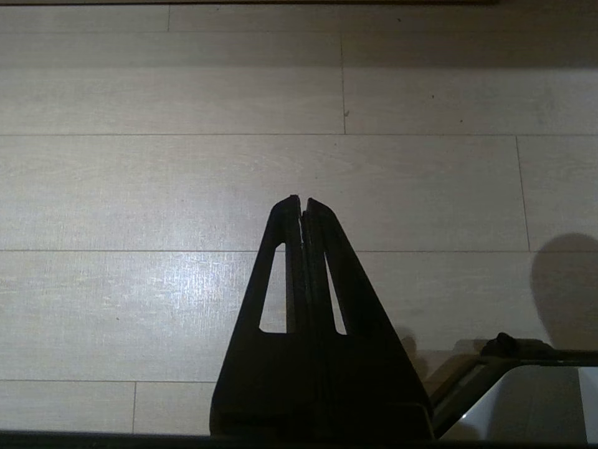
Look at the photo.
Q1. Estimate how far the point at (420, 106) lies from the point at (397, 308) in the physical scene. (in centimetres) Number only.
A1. 34.0

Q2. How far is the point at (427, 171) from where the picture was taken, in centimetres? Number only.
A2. 68.3

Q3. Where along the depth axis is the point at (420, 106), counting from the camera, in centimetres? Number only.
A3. 70.4

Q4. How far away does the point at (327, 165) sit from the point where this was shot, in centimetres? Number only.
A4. 67.2

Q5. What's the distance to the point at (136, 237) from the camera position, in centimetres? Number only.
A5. 62.4

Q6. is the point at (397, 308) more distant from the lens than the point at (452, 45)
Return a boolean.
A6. false

